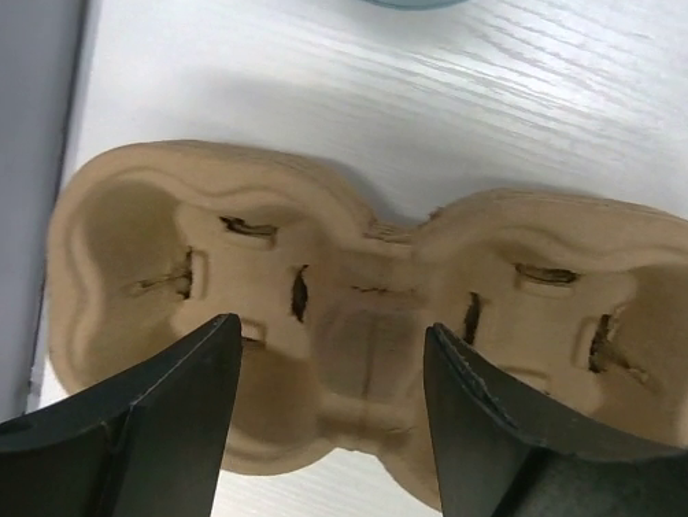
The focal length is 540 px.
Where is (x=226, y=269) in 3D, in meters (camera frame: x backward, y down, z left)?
(-0.192, 0.004, 0.042)

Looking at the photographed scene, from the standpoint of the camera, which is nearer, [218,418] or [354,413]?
[218,418]

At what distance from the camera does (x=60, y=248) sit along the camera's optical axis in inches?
6.45

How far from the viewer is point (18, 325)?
0.281m

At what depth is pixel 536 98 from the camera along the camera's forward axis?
0.638 feet

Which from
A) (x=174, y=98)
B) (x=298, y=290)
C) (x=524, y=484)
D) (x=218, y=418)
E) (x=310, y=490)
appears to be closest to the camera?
(x=524, y=484)

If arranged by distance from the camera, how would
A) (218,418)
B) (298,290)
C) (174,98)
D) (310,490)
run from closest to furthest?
(218,418)
(298,290)
(174,98)
(310,490)

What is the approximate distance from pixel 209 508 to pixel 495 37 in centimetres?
17.5

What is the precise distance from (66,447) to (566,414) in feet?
0.231

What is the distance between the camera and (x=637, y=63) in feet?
0.608

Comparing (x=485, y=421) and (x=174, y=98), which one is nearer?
(x=485, y=421)

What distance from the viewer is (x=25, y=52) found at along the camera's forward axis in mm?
233

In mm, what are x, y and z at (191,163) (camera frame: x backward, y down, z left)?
(-150, -26, 42)

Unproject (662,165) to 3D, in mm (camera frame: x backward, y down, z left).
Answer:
(-192, -34, -115)

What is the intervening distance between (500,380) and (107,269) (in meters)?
0.128

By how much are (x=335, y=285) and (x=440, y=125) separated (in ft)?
0.282

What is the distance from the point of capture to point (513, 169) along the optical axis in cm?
20.3

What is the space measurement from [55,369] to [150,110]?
4.30 inches

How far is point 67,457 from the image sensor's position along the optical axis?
0.061 meters

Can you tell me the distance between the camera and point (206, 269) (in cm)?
19.3

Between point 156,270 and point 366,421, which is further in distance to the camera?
point 156,270

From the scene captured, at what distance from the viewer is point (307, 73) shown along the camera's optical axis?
0.207 m

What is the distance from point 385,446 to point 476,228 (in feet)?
0.234
